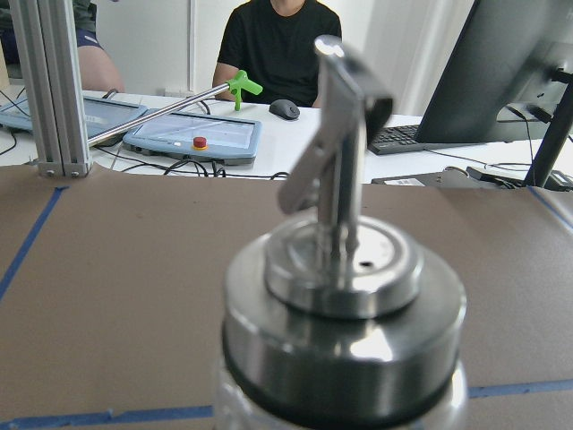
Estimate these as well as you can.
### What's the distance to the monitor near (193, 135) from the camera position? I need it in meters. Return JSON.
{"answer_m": 0.978}

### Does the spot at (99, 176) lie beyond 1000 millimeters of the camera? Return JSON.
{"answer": false}

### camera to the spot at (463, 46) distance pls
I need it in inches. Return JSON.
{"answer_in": 28.0}

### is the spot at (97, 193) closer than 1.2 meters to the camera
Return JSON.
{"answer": true}

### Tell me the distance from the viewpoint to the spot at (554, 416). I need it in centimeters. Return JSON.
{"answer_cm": 37.8}

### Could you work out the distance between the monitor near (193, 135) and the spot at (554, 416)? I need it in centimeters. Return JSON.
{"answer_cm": 84.6}

